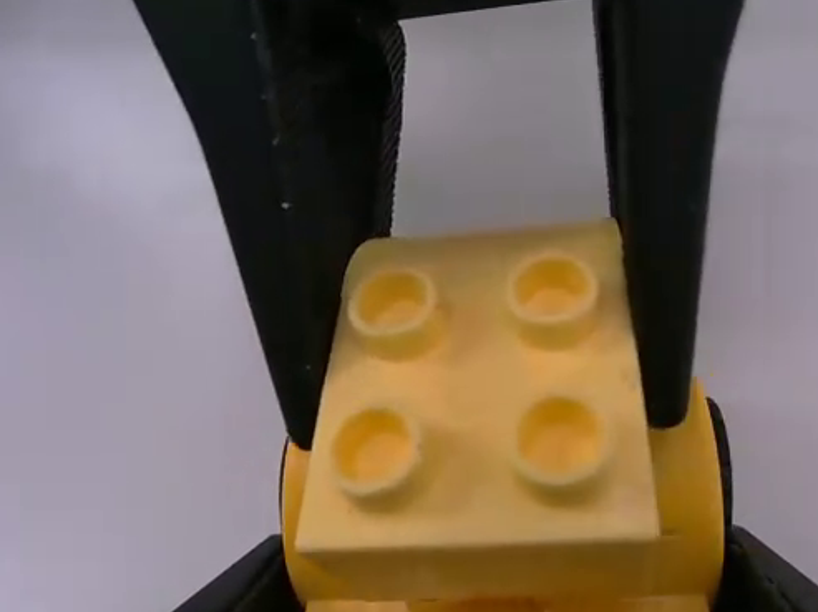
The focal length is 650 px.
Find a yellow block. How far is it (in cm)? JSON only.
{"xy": [482, 465], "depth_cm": 6.3}
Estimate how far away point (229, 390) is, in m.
0.129
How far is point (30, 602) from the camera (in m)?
0.107
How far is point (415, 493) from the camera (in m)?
0.062
